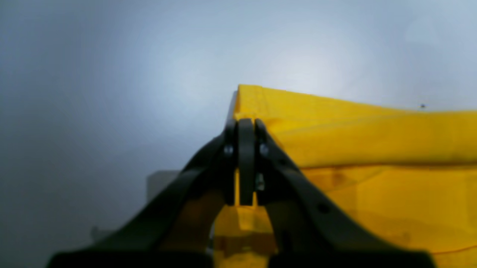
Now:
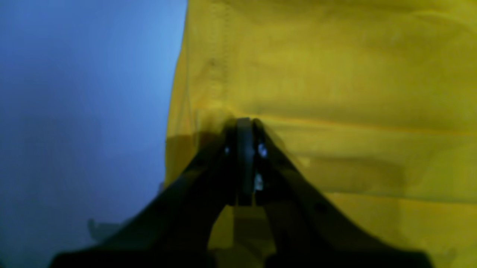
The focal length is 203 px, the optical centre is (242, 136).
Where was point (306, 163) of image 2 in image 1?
hidden
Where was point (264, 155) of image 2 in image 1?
on the gripper
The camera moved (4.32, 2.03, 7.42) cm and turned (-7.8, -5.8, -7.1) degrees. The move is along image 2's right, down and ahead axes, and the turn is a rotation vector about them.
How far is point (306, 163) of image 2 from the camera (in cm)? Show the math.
In image 1: hidden, so can't triangulate
Estimated depth ≈ 13.2 cm
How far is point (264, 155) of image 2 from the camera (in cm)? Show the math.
In image 1: it moves with the camera, so can't triangulate
Estimated depth ≈ 9.1 cm
